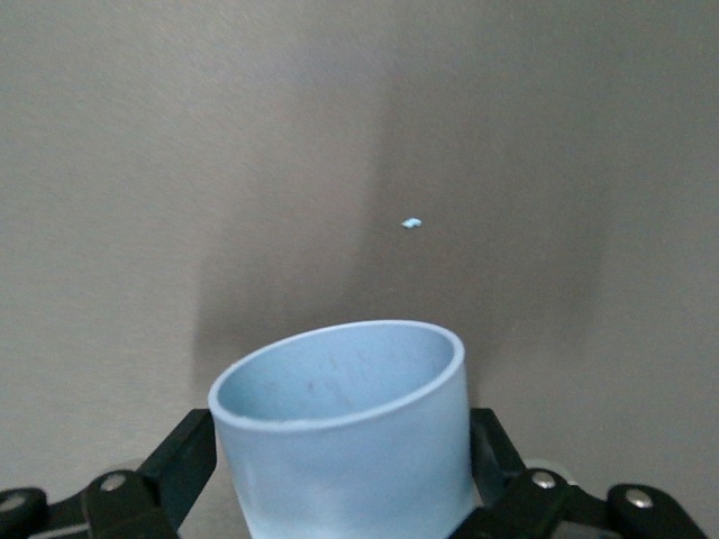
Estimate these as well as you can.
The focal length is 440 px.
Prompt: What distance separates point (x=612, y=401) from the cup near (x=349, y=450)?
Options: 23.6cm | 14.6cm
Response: 14.6cm

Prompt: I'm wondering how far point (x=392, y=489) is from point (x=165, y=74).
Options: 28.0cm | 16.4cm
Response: 16.4cm

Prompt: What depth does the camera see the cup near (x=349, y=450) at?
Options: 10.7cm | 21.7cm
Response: 10.7cm

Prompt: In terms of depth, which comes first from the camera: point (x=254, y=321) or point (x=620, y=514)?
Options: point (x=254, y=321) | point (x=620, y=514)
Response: point (x=620, y=514)

